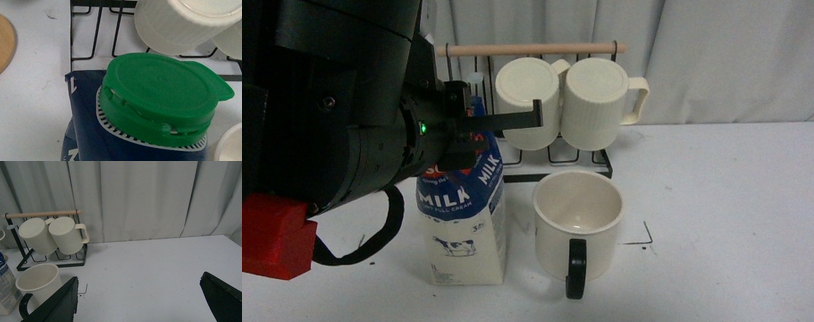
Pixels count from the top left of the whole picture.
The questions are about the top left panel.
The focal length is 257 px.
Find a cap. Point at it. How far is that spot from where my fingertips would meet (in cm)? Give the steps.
Where the fingertips would meet: pixel (124, 129), depth: about 10.2 cm
Cap: pixel (162, 90), depth: about 7.2 cm
Ahead = object depth - fingertip depth = 7.2 - 10.2 = -3.0 cm
Right of the fingertips: about 0.8 cm
Down from the fingertips: about -1.7 cm
Distance = sqrt(ahead^2 + right^2 + down^2) = sqrt((-3.0)^2 + 0.8^2 + (-1.7)^2) = 3.5 cm
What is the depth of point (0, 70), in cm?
28.9
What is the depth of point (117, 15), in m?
0.361
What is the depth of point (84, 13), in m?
0.352
